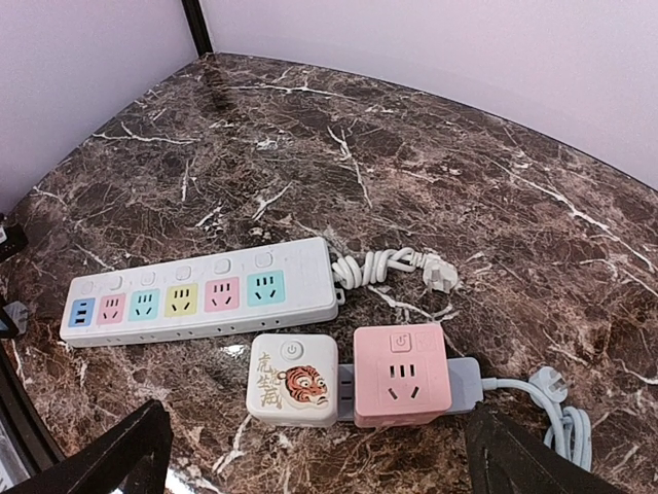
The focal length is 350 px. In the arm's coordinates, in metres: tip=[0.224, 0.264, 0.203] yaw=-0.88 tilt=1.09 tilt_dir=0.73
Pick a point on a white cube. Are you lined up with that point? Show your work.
White cube: at (293, 367)
Where the gripper would land if lowered vertically: (341, 457)
Gap right in the image ≈ -0.026 m
Gap up in the image ≈ 0.053 m
Image right, in the arm's axes = (cos(yaw), sin(yaw)) = (cos(-0.88), sin(-0.88)) = (0.637, -0.771)
Image up, in the arm's axes = (-sin(yaw), cos(yaw)) = (0.771, 0.637)
Move = gap right * image right + gap up * image up = -0.026 * (0.637, -0.771) + 0.053 * (0.771, 0.637) = (0.024, 0.054) m
Goal = tip + move = (0.224, 0.264) + (0.024, 0.054) = (0.248, 0.318) m
Distance to move = sqrt(0.024^2 + 0.054^2) = 0.059 m
Lined up (within 0.02 m)? 0.059 >= 0.02, so no
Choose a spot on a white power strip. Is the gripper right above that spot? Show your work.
White power strip: at (270, 287)
Where the gripper would land if lowered vertically: (341, 457)
Gap right in the image ≈ -0.058 m
Gap up in the image ≈ 0.145 m
Image right, in the arm's axes = (cos(yaw), sin(yaw)) = (cos(-0.88), sin(-0.88)) = (0.637, -0.771)
Image up, in the arm's axes = (-sin(yaw), cos(yaw)) = (0.771, 0.637)
Move = gap right * image right + gap up * image up = -0.058 * (0.637, -0.771) + 0.145 * (0.771, 0.637) = (0.075, 0.137) m
Goal = tip + move = (0.224, 0.264) + (0.075, 0.137) = (0.299, 0.401) m
Distance to move = sqrt(0.075^2 + 0.137^2) = 0.156 m
Lined up (within 0.02 m)? 0.156 >= 0.02, so no
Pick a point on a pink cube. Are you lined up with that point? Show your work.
Pink cube: at (401, 360)
Where the gripper would land if lowered vertically: (341, 457)
Gap right in the image ≈ 0.042 m
Gap up in the image ≈ 0.054 m
Image right, in the arm's axes = (cos(yaw), sin(yaw)) = (cos(-0.88), sin(-0.88)) = (0.637, -0.771)
Image up, in the arm's axes = (-sin(yaw), cos(yaw)) = (0.771, 0.637)
Move = gap right * image right + gap up * image up = 0.042 * (0.637, -0.771) + 0.054 * (0.771, 0.637) = (0.068, 0.002) m
Goal = tip + move = (0.224, 0.264) + (0.068, 0.002) = (0.292, 0.266) m
Distance to move = sqrt(0.068^2 + 0.002^2) = 0.068 m
Lined up (within 0.02 m)? 0.068 >= 0.02, so no
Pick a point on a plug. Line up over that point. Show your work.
Plug: at (547, 380)
Where the gripper would land if lowered vertically: (341, 457)
Gap right in the image ≈ 0.179 m
Gap up in the image ≈ 0.040 m
Image right, in the arm's axes = (cos(yaw), sin(yaw)) = (cos(-0.88), sin(-0.88)) = (0.637, -0.771)
Image up, in the arm's axes = (-sin(yaw), cos(yaw)) = (0.771, 0.637)
Move = gap right * image right + gap up * image up = 0.179 * (0.637, -0.771) + 0.040 * (0.771, 0.637) = (0.145, -0.113) m
Goal = tip + move = (0.224, 0.264) + (0.145, -0.113) = (0.369, 0.151) m
Distance to move = sqrt(0.145^2 + (-0.113)^2) = 0.184 m
Lined up before the move (within 0.02 m)? 0.184 >= 0.02, so no
